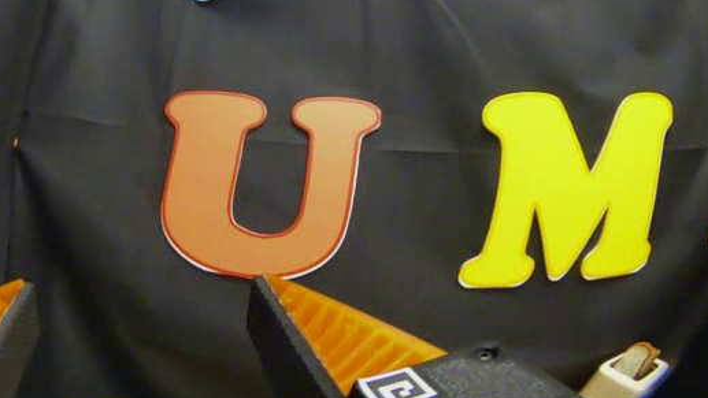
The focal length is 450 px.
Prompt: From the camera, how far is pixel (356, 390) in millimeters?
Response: 89

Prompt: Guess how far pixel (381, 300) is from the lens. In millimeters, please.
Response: 557

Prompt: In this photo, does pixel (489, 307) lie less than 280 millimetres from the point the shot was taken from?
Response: No

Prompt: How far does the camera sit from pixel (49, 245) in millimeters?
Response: 546

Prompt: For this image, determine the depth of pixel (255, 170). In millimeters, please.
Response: 556

